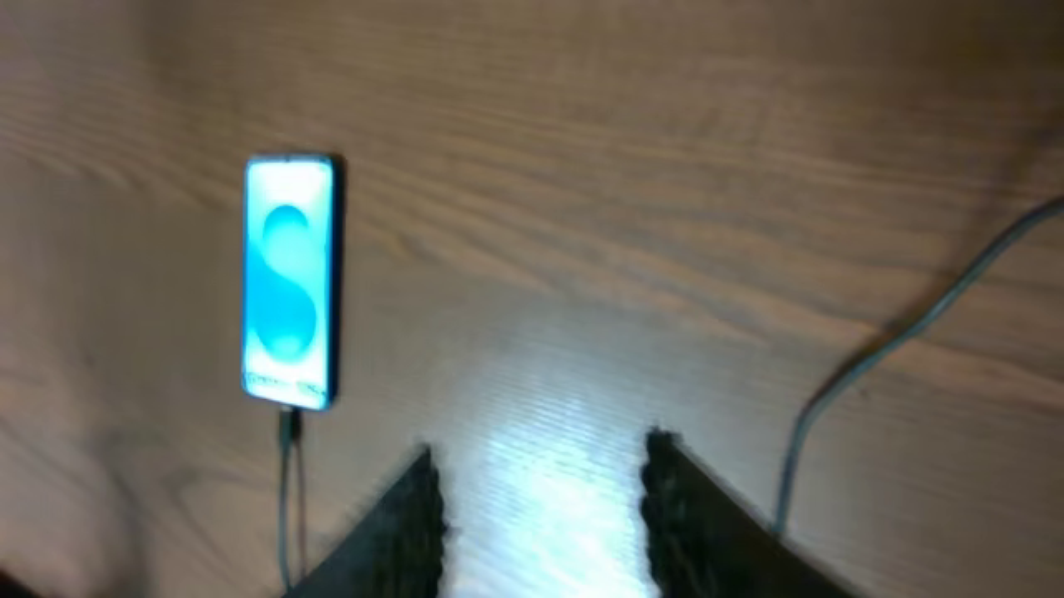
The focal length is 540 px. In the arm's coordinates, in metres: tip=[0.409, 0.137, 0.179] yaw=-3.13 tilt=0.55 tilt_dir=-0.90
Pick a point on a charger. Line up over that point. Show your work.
Charger: pixel (880, 359)
Spot straight below the gripper: (660, 365)
Error right in the image: about 0.095 m
Error up in the image: about 0.007 m
Image right, in the arm's axes = (cos(yaw), sin(yaw)) = (cos(-3.13), sin(-3.13)) = (-1.000, -0.012)
Image up, in the arm's axes = (-sin(yaw), cos(yaw)) = (0.012, -1.000)
Move = error right * image right + error up * image up = 0.095 * (-1.000, -0.012) + 0.007 * (0.012, -1.000) = (-0.095, -0.008) m
New position = tip + move = (0.409, 0.137) + (-0.095, -0.008) = (0.314, 0.129) m
Distance to move = sqrt((-0.095)^2 + (-0.008)^2) = 0.095 m
Lined up to begin with (within 0.02 m)? 0.095 >= 0.02, so no
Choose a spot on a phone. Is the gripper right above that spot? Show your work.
Phone: pixel (293, 278)
Spot straight below the gripper: (660, 365)
Error right in the image: about -0.226 m
Error up in the image: about 0.045 m
Image right, in the arm's axes = (cos(yaw), sin(yaw)) = (cos(-3.13), sin(-3.13)) = (-1.000, -0.012)
Image up, in the arm's axes = (-sin(yaw), cos(yaw)) = (0.012, -1.000)
Move = error right * image right + error up * image up = -0.226 * (-1.000, -0.012) + 0.045 * (0.012, -1.000) = (0.227, -0.042) m
New position = tip + move = (0.409, 0.137) + (0.227, -0.042) = (0.636, 0.095) m
Distance to move = sqrt(0.227^2 + (-0.042)^2) = 0.231 m
Lined up (within 0.02 m)? 0.231 >= 0.02, so no
